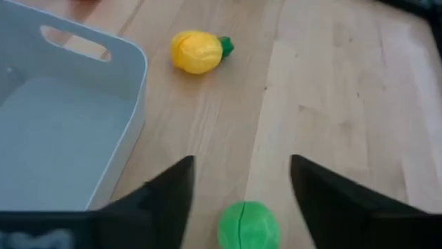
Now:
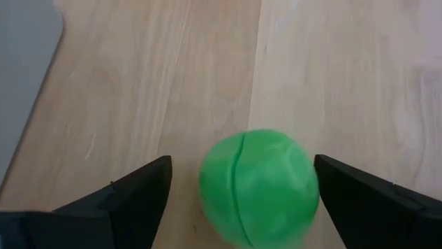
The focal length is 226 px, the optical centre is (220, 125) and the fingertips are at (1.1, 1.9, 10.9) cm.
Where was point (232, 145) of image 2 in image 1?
[238, 209]
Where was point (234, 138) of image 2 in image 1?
[239, 206]
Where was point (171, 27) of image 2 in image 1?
[204, 128]
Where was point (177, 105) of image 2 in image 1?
[204, 178]
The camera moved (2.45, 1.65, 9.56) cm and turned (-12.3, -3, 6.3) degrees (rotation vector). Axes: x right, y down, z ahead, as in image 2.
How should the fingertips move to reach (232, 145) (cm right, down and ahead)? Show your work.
Match in image 1: (238, 209)
Lens distortion: small
Without the rotation = (238, 209) rotated by (12.3, 3, -6.3) degrees = (255, 155)
Disparity in x = 255 - 232 = 23 px
Pixels from centre = 255 - 220 = 35 px
Depth = (focal length * move right - pixels from centre * move ahead) / disparity = (226 * 2.45 - 35 * 9.56) / 23 = (553.7 - 334.6) / 23 = 219.1 / 23 = 9.5 cm
Right of the camera = (x - centre x) * depth / focal length = (232 - 220) * 9.5 / 226 = 0.5 cm
Down from the camera = (y - centre y) * depth / focal length = (145 - 125) * 9.5 / 226 = 0.8 cm
Offset = (right, down, depth) - fingertips = (0.5, 0.8, 9.5) - (1.1, 1.9, 10.9) = (-0.6, -1.1, -1.4) cm
Would closing now pinch that exact spot? maybe
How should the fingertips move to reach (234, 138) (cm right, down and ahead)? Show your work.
Match in image 1: (239, 206)
Lens distortion: small, but the shift is too small to rely on once the turn is undone
Estimated depth: about 9.6 cm
Right of the camera = (x - centre x) * depth / focal length = (234 - 220) * 9.6 / 226 = 0.6 cm
Down from the camera = (y - centre y) * depth / focal length = (138 - 125) * 9.6 / 226 = 0.6 cm
Offset = (right, down, depth) - fingertips = (0.6, 0.6, 9.6) - (1.1, 1.9, 10.9) = (-0.5, -1.3, -1.3) cm
Would closing now pinch that exact spot? maybe
